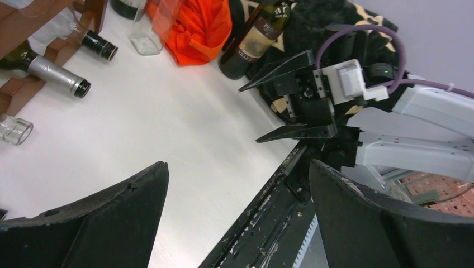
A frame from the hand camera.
Query: Suppose the black cap at (81, 91) were carried across to the other side of the gripper. Would the gripper then be to the right of it, as the camera sees it?
Result: no
Query: Where would the black cap at (81, 91) land, top or bottom, once the image is given a quarter-turn clockwise?
Result: top
Query: To drag the wine bottle at (65, 28) toward the middle of the image, which side of it do you hold, left or right?
Result: right
Query: Suppose the photo is turned upside down. Does the wine bottle at (65, 28) end up nearer the bottom than the black cap at (81, 91)?
Result: yes
Query: If a perception system reported the wine bottle at (65, 28)'s side relative to the gripper in the camera view with left and right swapped by a bug, which side would it report, left or right?
Result: right
